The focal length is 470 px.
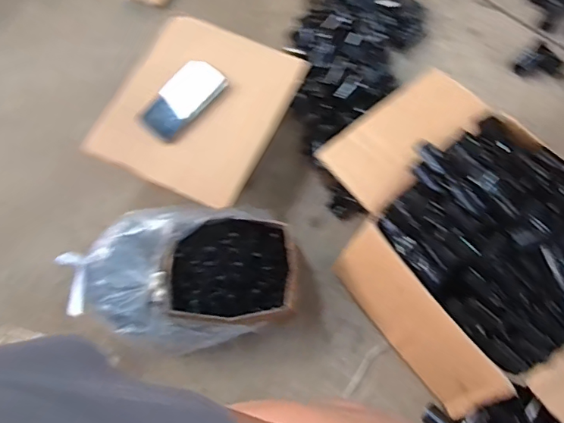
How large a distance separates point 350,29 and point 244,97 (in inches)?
10.77

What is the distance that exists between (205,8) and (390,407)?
89.5 cm

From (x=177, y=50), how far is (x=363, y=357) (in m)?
0.594

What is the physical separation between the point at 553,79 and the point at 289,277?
653 mm

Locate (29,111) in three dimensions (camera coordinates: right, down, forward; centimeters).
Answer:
(-50.9, -20.6, 102.8)

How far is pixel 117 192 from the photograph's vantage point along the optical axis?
34.71 inches

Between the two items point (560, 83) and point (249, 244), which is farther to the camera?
point (560, 83)

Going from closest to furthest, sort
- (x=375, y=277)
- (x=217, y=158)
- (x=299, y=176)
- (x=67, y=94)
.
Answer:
(x=375, y=277) < (x=217, y=158) < (x=299, y=176) < (x=67, y=94)

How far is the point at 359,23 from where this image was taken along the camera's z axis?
0.901 metres

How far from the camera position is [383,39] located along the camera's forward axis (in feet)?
2.976

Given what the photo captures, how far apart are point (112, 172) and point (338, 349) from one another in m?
0.501

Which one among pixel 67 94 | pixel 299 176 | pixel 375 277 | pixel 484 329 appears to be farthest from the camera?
pixel 67 94

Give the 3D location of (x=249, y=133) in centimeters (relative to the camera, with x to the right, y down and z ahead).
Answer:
(-5.2, -12.8, 78.5)

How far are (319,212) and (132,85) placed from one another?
37.9 centimetres

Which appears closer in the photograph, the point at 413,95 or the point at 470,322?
the point at 470,322

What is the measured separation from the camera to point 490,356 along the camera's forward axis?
628mm

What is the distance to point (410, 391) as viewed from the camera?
742 mm

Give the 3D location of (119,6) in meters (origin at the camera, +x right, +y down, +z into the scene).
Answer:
(-0.340, -0.434, 1.039)

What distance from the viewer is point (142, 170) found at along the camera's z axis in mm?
775

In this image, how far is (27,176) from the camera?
0.993 m

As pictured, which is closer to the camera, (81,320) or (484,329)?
(484,329)

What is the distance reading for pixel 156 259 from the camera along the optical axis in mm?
746

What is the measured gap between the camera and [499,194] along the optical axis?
644 millimetres
